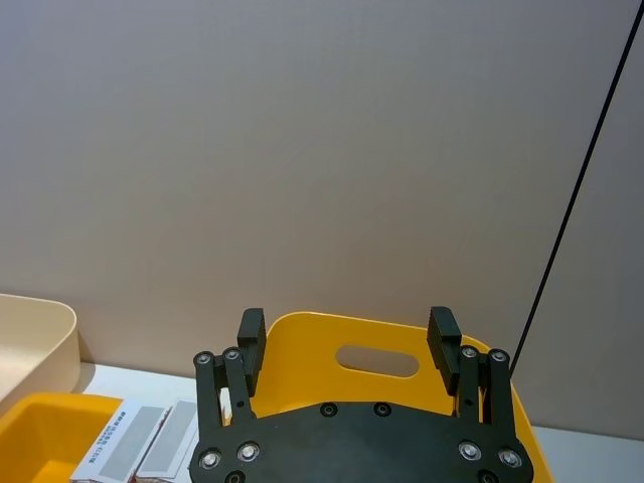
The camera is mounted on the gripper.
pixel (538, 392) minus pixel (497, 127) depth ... 4.0in.
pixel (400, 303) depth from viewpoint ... 15.0in.
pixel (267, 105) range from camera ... 12.5in.
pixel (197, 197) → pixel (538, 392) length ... 15.5in.
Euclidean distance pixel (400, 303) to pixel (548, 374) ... 6.8in.
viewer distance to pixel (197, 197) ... 14.1in.
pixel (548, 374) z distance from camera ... 15.6in.
